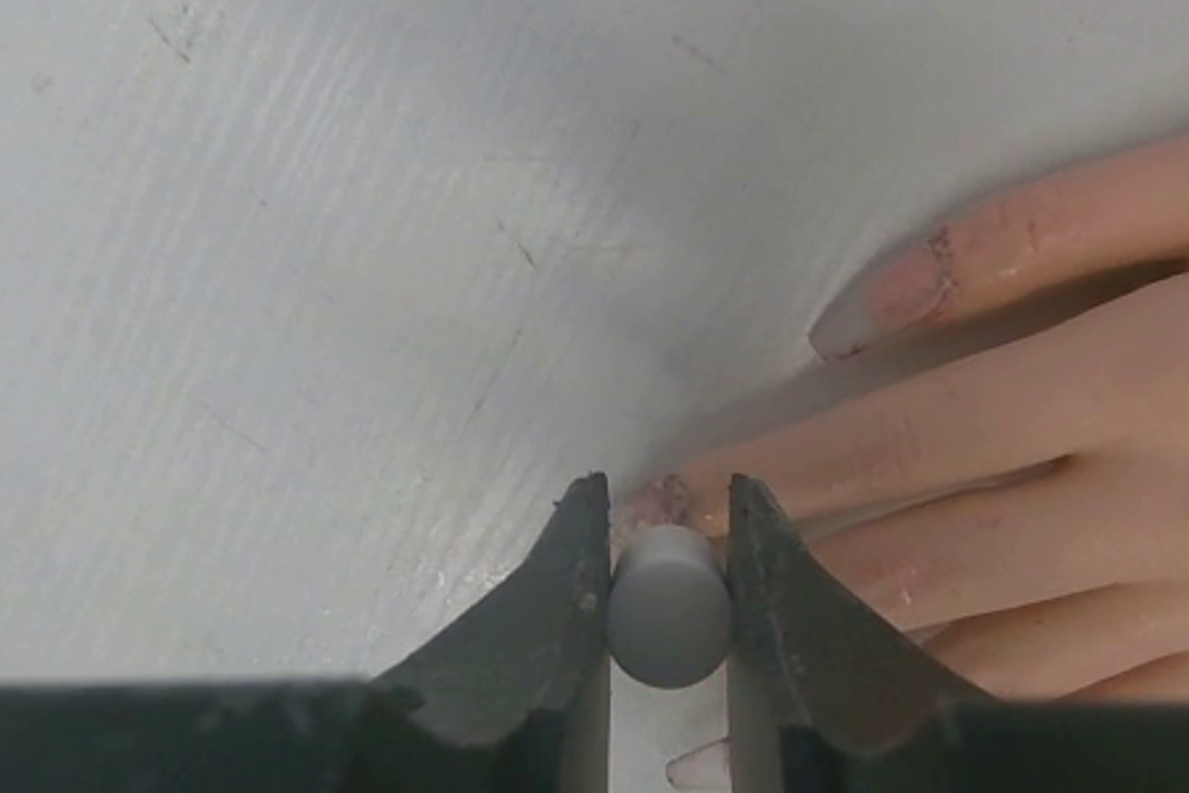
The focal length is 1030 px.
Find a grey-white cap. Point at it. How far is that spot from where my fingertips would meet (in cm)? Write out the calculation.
Where the fingertips would meet: pixel (675, 505), depth ≈ 14.9 cm
Grey-white cap: pixel (667, 614), depth ≈ 11.7 cm
Ahead = object depth - fingertip depth = 11.7 - 14.9 = -3.2 cm
Right of the fingertips ≈ -0.1 cm
Down from the fingertips ≈ 0.9 cm
Total distance = sqrt(ahead^2 + right^2 + down^2) = sqrt((-3.2)^2 + (-0.1)^2 + 0.9^2) = 3.3 cm
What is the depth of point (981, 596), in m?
0.151
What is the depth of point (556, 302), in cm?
17.4
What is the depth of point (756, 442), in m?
0.163
